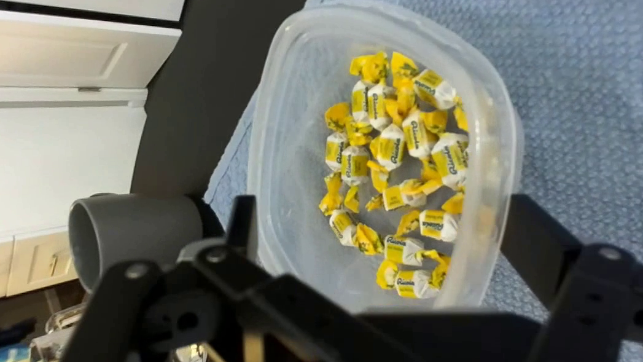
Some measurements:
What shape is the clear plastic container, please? It is roughly square with rounded corners.
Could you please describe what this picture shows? A clear plastic container holding yellow and white wrapped candies sits on a blue textured cloth, with a gray mug, white cabinets and dark gripper parts also in view.
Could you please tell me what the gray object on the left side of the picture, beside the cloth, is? It appears to be a gray mug lying on its side.
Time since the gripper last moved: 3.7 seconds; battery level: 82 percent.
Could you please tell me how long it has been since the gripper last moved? It has been 3.7 seconds since the gripper last moved.
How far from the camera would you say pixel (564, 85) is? 20.5 cm.
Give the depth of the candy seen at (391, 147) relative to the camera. 23.7 cm.
